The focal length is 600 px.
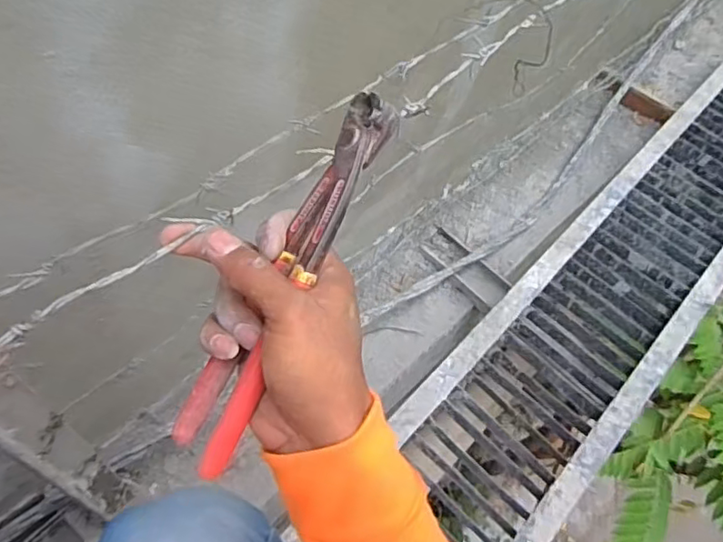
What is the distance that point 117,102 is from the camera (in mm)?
466

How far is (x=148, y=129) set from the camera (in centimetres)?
49.9

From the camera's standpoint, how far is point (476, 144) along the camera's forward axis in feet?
3.848

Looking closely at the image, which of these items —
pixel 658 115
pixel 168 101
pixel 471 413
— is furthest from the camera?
pixel 658 115

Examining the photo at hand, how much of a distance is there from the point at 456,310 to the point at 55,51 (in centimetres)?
91.8

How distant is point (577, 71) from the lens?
1.325 m

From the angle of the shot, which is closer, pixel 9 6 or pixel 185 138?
pixel 9 6

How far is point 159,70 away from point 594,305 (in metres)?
0.837

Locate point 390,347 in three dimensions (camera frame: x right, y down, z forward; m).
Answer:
(0.053, 0.144, 1.133)

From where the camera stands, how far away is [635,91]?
149.2 centimetres

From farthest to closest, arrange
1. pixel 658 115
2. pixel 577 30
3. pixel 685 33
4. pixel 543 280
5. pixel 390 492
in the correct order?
1. pixel 685 33
2. pixel 658 115
3. pixel 577 30
4. pixel 543 280
5. pixel 390 492

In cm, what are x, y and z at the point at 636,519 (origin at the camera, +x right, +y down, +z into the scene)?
(50.2, 45.6, 113.4)

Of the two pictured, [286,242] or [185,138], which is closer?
[286,242]

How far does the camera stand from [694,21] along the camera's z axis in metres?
1.663

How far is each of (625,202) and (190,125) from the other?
91.0cm

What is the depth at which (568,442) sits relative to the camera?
90.5 cm

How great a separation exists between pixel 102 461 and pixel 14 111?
52.7 centimetres

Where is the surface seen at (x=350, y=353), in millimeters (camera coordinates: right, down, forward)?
(-6, 42, 305)

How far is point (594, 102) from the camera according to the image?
57.86 inches

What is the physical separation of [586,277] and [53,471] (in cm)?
87.8

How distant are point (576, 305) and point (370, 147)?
81.8 cm

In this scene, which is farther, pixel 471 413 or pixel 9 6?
pixel 471 413

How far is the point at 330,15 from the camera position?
0.583 m
